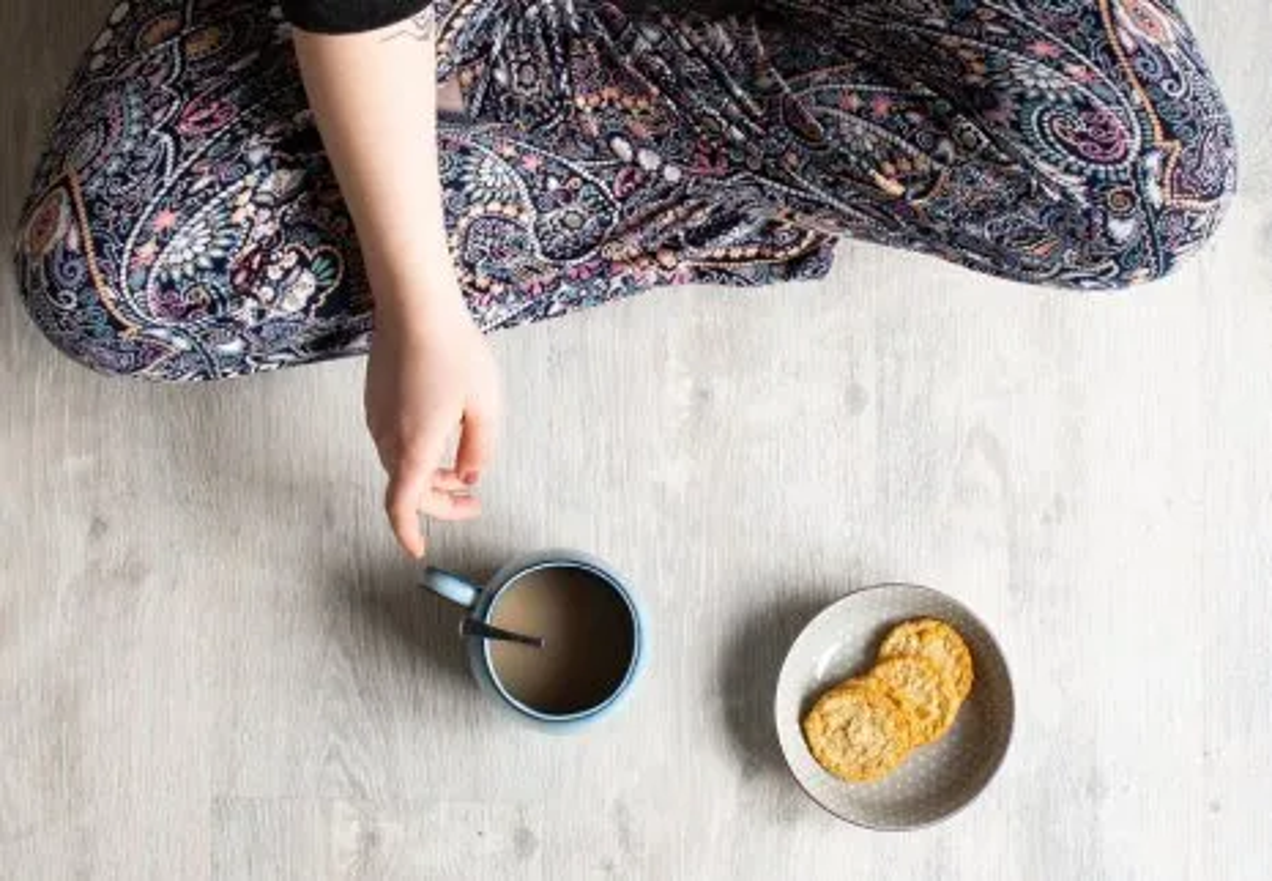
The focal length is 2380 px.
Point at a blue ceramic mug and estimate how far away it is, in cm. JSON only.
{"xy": [501, 592], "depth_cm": 133.4}
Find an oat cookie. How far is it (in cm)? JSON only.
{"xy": [857, 731], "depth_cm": 136.5}
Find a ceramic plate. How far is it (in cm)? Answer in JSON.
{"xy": [925, 764], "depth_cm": 138.5}
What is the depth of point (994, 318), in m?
1.42
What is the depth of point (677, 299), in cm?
141.7
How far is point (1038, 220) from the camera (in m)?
1.15
